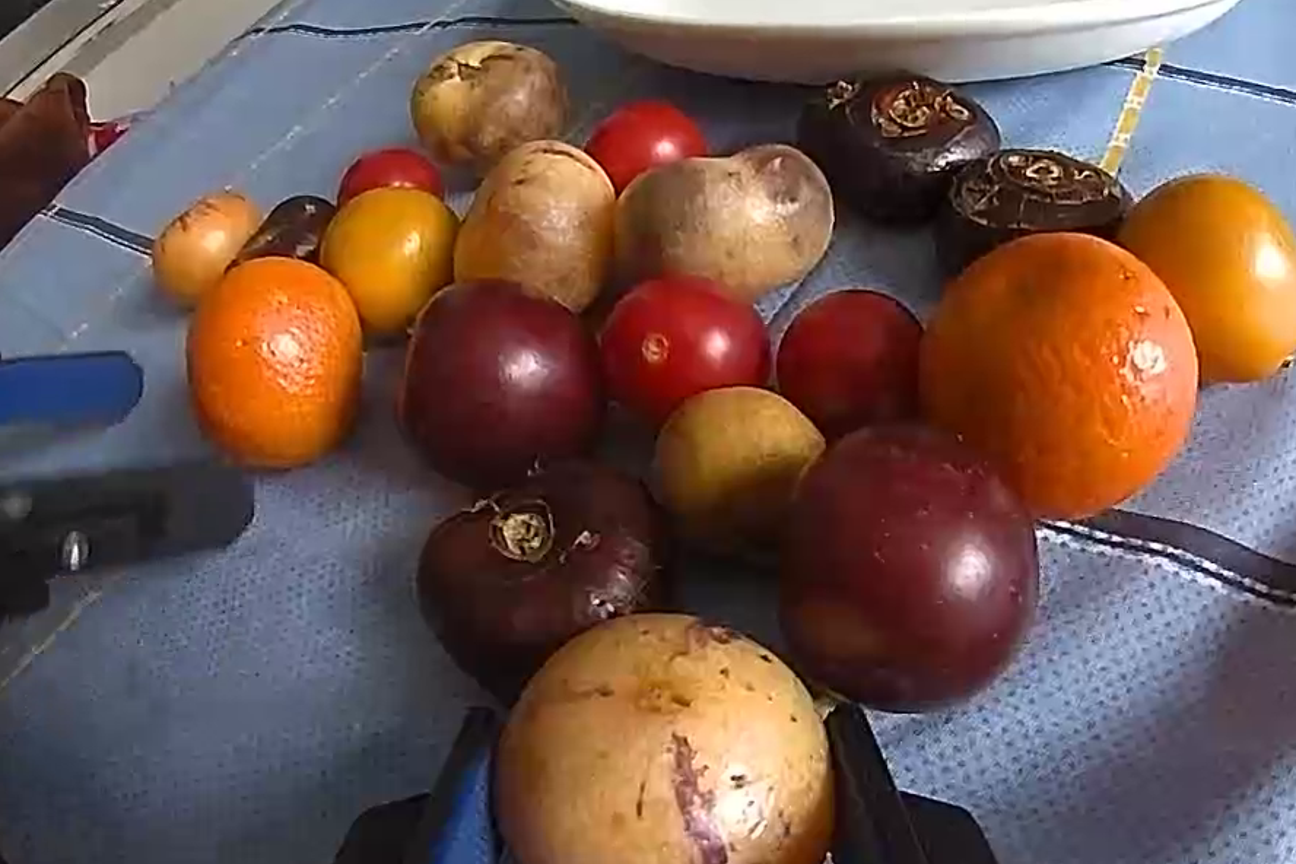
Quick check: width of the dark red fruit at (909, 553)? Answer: About 1.3 inches
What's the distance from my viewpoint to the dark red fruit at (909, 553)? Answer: About 4.3 inches
